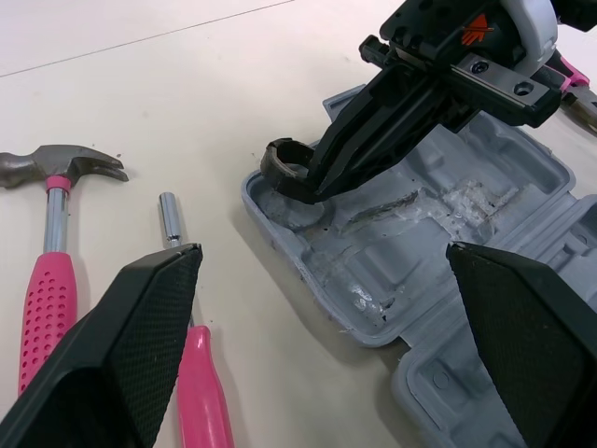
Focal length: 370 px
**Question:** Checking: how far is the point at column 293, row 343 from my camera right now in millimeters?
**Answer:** 197 mm.

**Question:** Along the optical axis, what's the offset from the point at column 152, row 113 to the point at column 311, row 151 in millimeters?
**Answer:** -69 mm.

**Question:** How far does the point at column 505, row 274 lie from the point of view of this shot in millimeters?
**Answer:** 76 mm.

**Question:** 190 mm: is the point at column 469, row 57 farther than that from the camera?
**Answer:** Nope.

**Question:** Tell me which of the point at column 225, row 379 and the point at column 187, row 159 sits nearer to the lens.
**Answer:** The point at column 225, row 379.

